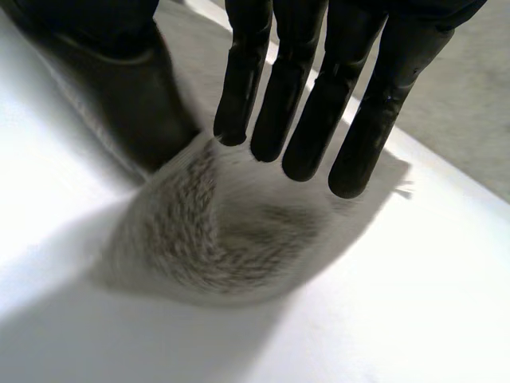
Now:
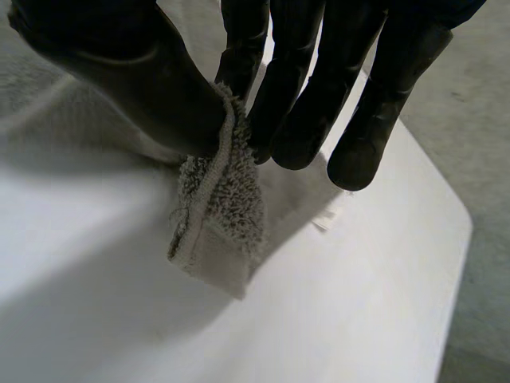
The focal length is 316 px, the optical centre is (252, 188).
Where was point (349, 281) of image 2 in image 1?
out of view
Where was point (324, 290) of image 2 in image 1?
out of view
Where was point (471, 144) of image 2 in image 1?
out of view
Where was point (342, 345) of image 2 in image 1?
out of view
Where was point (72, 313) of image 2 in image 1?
out of view
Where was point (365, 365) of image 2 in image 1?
out of view
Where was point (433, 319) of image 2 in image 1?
out of view
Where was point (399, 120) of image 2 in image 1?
[455, 168]
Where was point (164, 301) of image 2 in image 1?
out of view
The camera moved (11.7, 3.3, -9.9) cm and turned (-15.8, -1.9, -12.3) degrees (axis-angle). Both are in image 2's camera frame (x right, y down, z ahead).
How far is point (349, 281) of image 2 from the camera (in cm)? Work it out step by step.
Same point in image 1: out of view, so can't triangulate
Estimated depth ≈ 34.3 cm
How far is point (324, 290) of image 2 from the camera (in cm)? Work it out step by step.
Same point in image 1: out of view, so can't triangulate
Estimated depth ≈ 31.6 cm
